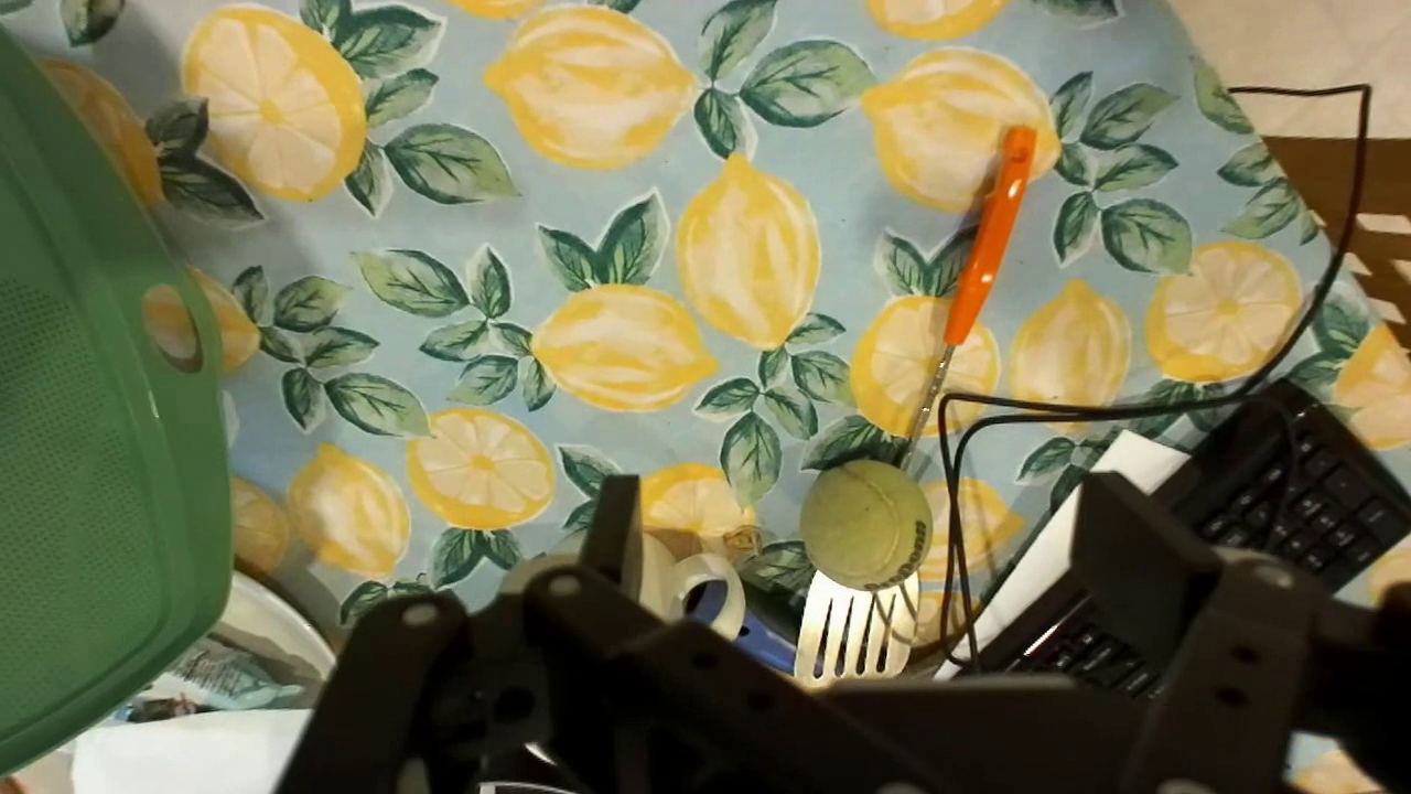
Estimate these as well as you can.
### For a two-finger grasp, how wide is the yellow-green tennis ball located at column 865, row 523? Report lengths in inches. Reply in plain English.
A gripper closing on the yellow-green tennis ball located at column 865, row 523 needs an opening of about 2.5 inches.

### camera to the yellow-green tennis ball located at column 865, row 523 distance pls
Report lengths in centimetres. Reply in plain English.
The yellow-green tennis ball located at column 865, row 523 lies at roughly 38.4 centimetres from the camera.

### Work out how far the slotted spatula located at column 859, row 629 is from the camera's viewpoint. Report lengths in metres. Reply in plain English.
Relative to the camera, the slotted spatula located at column 859, row 629 sits at a depth of 0.455 metres.

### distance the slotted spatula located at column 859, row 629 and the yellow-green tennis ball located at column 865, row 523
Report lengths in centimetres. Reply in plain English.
The slotted spatula located at column 859, row 629 and the yellow-green tennis ball located at column 865, row 523 are 10.0 centimetres apart.

